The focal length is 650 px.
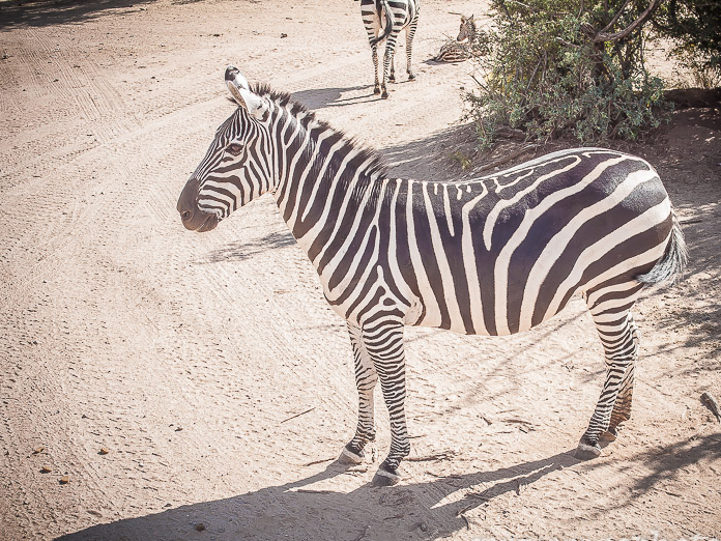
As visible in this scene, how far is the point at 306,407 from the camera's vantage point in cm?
536

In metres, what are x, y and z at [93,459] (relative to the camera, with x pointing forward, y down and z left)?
(4.92, 1.42, 1.99)

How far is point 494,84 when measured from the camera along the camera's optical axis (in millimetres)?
9641

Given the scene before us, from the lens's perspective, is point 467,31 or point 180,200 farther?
point 467,31

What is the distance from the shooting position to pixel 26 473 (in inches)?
191

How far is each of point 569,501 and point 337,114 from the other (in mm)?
8840

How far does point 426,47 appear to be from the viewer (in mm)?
15258

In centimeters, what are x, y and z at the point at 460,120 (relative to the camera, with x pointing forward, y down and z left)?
(991, -230, -154)

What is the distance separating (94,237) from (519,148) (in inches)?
228

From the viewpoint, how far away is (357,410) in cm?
529

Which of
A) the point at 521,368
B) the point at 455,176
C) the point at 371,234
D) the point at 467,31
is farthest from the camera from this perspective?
the point at 467,31

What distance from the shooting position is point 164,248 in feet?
26.3

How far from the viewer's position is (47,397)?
5.65 m

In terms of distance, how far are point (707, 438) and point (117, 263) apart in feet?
20.8

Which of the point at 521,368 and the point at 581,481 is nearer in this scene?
the point at 581,481

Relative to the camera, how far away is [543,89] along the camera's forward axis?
30.2 feet

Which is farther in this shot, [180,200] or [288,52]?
[288,52]

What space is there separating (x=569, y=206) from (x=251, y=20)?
1522 centimetres

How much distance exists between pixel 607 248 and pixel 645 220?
1.07 feet

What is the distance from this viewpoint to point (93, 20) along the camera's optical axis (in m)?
18.2

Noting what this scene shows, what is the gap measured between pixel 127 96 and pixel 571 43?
8.65 metres

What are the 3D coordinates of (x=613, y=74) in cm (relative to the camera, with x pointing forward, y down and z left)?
(872, -267, -345)

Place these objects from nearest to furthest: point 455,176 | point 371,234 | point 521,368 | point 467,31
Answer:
point 371,234 → point 521,368 → point 455,176 → point 467,31
